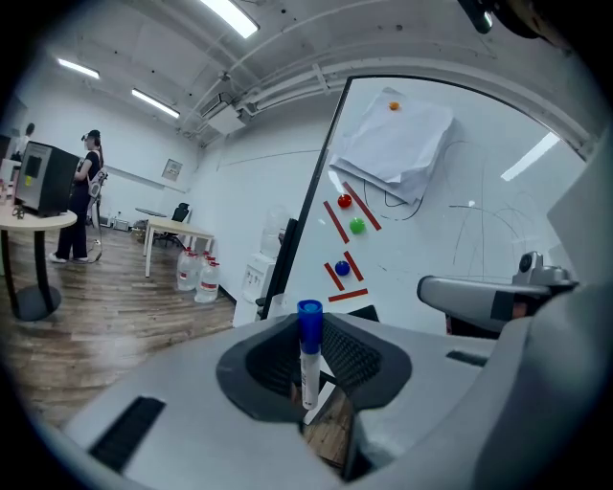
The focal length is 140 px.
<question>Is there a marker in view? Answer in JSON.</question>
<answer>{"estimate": true}</answer>
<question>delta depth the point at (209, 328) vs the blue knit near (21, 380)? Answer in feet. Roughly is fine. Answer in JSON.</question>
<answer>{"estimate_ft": null}</answer>
